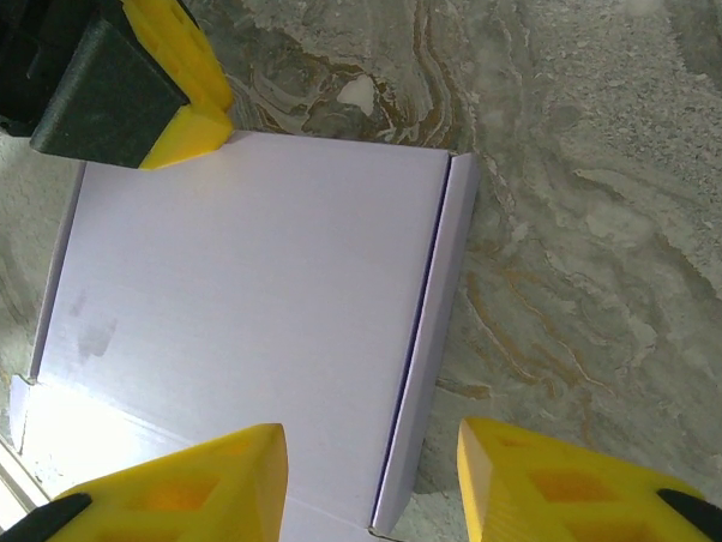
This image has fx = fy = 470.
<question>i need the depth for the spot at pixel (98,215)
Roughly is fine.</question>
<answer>The spot at pixel (98,215) appears at a camera distance of 9 inches.</answer>
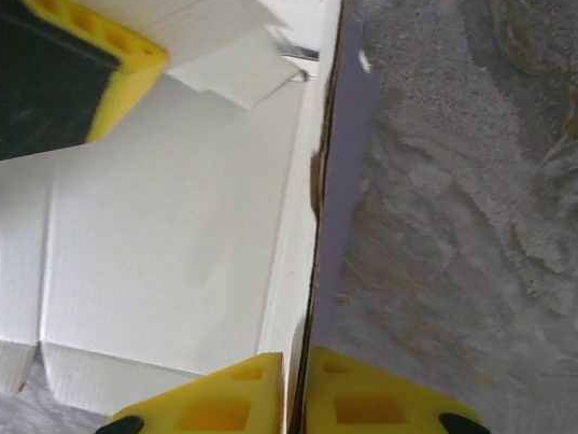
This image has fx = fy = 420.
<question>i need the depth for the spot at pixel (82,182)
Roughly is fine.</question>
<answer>The spot at pixel (82,182) appears at a camera distance of 10 inches.</answer>
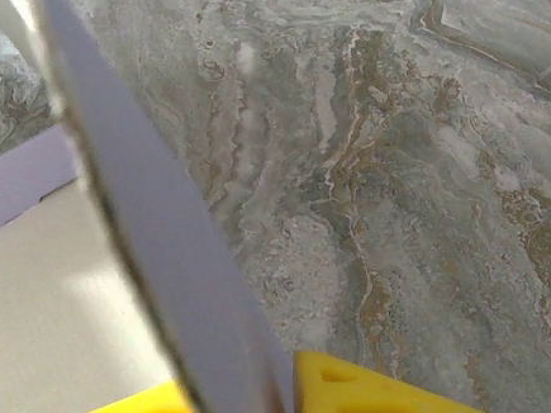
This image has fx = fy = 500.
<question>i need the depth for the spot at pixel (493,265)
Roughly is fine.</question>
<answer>The spot at pixel (493,265) appears at a camera distance of 10 inches.</answer>
